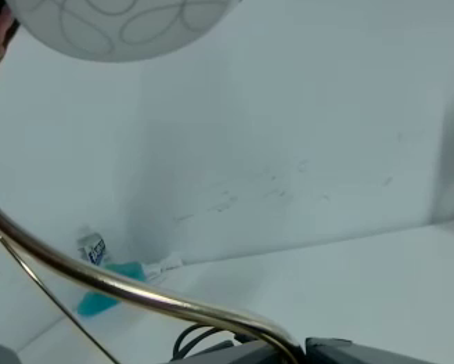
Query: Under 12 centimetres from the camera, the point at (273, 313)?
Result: no
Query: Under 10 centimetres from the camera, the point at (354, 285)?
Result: no
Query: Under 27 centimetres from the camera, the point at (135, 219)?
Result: no
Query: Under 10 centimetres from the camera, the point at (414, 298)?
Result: no
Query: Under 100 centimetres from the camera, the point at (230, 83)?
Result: yes
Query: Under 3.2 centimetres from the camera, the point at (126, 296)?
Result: no
